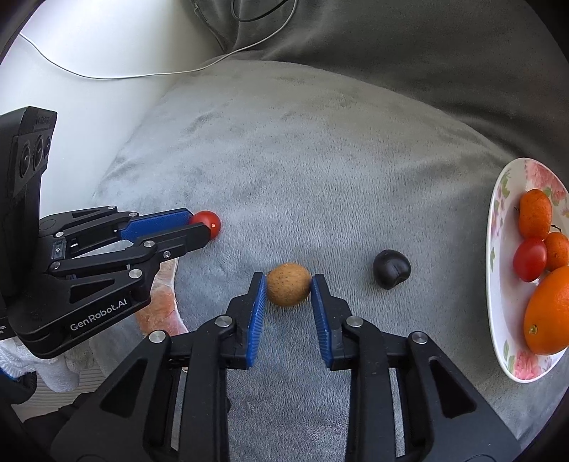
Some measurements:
distance from camera to the spot at (189, 128) - 22.1 cm.
closest between the spot at (339, 289) and the spot at (165, 187) - The spot at (339, 289).
the spot at (104, 287) or the spot at (338, 60) in front - The spot at (104, 287).
the spot at (104, 287) distance from the spot at (338, 60) - 29.9 cm.
sensor-to-spot at (359, 82) distance - 18.4 cm.
the spot at (252, 197) range from camera - 16.9 cm.
spatial distance the spot at (339, 289) to the spot at (359, 82) - 20.0 cm.
estimated 3D distance, the spot at (252, 197) to the spot at (165, 187) - 10.2 cm.
